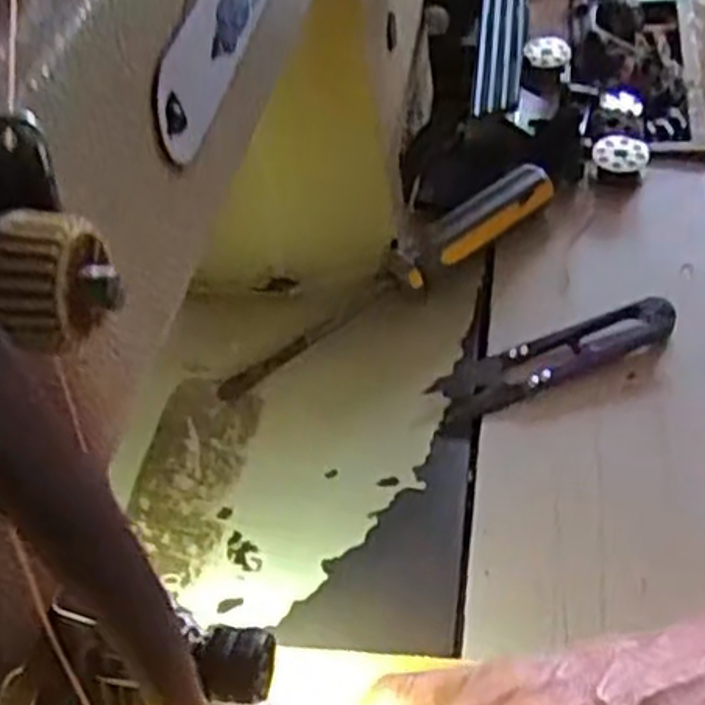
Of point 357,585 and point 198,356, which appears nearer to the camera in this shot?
point 357,585

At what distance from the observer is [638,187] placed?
0.437 m

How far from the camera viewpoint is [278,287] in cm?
41.6

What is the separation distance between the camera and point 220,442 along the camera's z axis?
362 millimetres

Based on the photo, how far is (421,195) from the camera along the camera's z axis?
1.452 ft

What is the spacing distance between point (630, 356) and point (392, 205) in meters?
0.114

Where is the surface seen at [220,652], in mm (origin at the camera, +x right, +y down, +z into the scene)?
(-23, 52, 164)

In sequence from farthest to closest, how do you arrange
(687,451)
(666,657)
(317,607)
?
(687,451) → (317,607) → (666,657)

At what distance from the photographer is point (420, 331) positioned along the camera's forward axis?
390 mm

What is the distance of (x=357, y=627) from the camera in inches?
11.80

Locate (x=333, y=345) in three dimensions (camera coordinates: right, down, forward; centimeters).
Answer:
(-0.8, -0.3, 38.7)

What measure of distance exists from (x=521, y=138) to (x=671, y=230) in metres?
0.085

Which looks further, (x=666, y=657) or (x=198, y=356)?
(x=198, y=356)

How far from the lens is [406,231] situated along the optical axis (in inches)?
16.05

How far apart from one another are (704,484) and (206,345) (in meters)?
0.199

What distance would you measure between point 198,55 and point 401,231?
0.729ft

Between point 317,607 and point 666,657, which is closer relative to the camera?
point 666,657

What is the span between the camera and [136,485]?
0.350 m

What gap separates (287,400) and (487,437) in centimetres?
7.9

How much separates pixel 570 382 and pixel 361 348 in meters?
0.083

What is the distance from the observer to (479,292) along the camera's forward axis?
0.402 meters

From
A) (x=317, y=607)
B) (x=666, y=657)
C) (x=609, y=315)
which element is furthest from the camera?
(x=609, y=315)

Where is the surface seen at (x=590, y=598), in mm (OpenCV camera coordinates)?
(75, 78, 297)
